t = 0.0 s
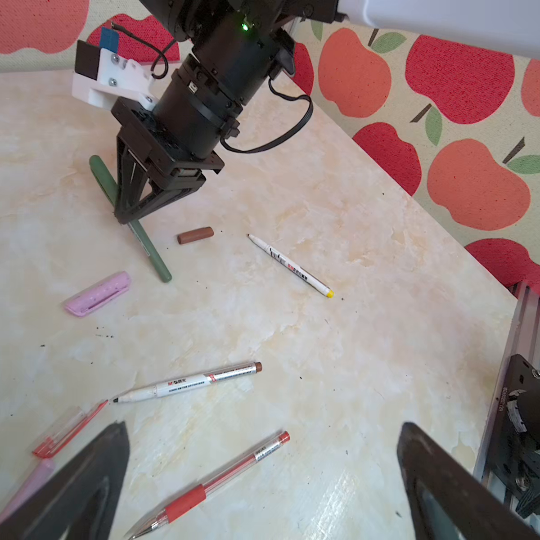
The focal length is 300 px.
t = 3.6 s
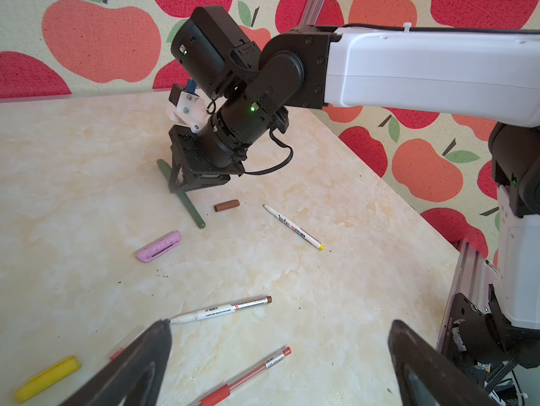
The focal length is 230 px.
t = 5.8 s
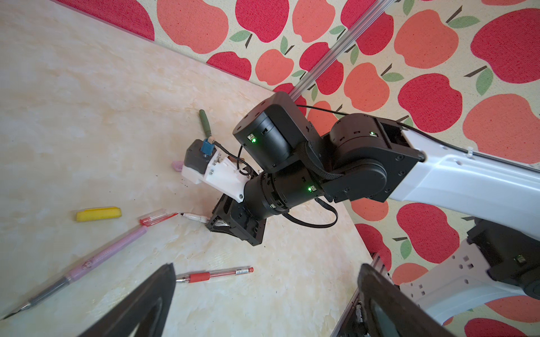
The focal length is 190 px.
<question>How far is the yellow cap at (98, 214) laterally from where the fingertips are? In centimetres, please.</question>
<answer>20.2 centimeters to the left.</answer>
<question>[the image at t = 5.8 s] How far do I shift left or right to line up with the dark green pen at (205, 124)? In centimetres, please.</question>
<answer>13.0 centimeters to the left.</answer>
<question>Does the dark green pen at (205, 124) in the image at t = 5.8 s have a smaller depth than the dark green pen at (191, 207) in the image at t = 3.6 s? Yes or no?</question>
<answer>No.</answer>
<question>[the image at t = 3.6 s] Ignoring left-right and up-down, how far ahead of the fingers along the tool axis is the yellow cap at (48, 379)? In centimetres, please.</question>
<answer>Approximately 5.7 centimeters.</answer>
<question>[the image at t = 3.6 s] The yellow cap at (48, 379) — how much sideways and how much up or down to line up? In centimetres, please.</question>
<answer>20.3 centimeters to the left, 13.8 centimeters down.</answer>
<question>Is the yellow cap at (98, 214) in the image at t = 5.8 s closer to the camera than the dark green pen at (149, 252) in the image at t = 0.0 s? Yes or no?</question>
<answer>Yes.</answer>
